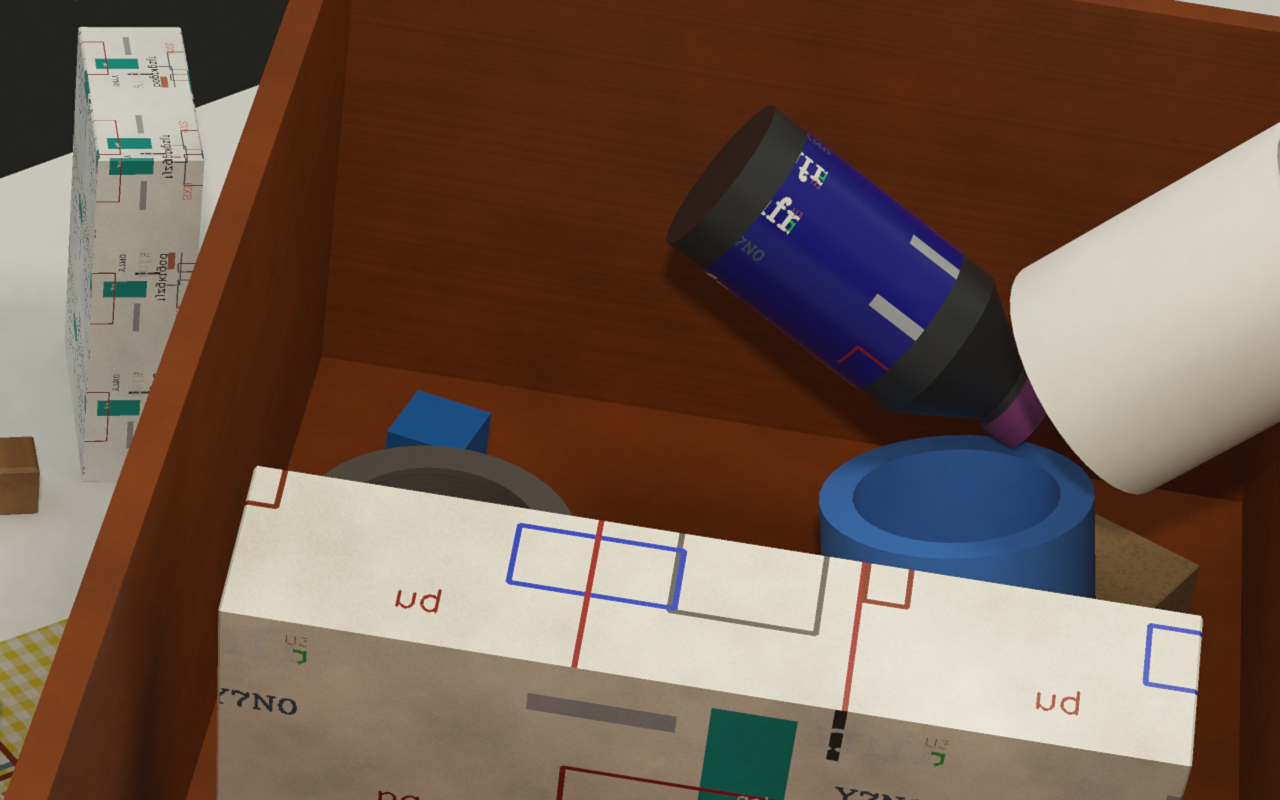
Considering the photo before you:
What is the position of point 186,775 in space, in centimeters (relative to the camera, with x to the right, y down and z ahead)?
(-16.0, 13.2, 159.8)

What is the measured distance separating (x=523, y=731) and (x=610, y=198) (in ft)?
1.32

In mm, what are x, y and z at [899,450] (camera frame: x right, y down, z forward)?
(97, 19, 1691)

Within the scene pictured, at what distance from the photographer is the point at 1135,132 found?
1.73 m

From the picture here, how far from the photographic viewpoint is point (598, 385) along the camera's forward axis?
5.998ft

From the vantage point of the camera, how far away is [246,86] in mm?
3375

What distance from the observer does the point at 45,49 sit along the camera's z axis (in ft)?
11.11

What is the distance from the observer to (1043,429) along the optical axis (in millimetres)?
1815

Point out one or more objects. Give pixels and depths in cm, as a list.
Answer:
- box (127, 228): 168.9 cm

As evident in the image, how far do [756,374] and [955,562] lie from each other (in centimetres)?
22.6

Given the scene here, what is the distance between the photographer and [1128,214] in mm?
1572

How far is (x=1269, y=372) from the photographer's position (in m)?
1.54

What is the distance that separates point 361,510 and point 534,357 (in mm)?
408

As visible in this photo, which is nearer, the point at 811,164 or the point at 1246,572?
the point at 811,164

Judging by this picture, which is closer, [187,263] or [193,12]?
[187,263]

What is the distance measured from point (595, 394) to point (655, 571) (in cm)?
42.0

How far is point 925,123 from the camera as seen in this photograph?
1740 millimetres

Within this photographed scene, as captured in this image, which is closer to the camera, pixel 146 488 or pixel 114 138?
pixel 146 488
